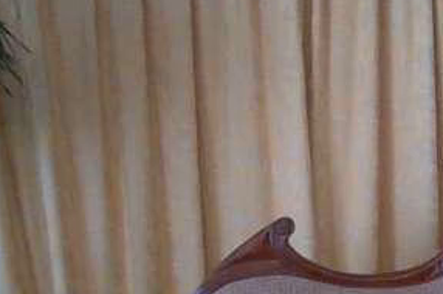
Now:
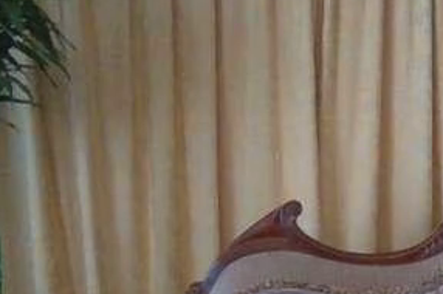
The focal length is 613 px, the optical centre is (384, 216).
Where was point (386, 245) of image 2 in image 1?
[390, 264]
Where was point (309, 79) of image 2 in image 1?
[298, 78]
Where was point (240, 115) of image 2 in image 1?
[223, 120]
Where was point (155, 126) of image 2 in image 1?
[128, 135]
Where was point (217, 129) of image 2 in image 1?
[198, 136]
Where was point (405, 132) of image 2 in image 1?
[406, 133]
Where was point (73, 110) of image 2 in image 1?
[35, 120]
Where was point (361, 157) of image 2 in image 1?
[359, 162]
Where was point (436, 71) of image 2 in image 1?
[438, 66]
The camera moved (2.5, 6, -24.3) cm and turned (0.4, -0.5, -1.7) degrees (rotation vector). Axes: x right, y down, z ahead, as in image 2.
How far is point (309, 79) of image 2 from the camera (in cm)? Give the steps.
In image 1: (298, 78)
Lens distortion: small
With the camera's turn undone = (298, 78) rotated by (-0.4, 0.5, 1.7) degrees = (308, 80)
Parallax in x = 308 − 309 = -1 px, too small to triangulate
Estimated depth ≈ 244.5 cm
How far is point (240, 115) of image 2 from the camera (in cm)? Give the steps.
In image 1: (223, 120)
Lens distortion: small
With the camera's turn undone = (223, 120) rotated by (-0.4, 0.5, 1.7) degrees = (232, 120)
Parallax in x = 232 − 240 = -8 px, too small to triangulate
Estimated depth ≈ 246.5 cm
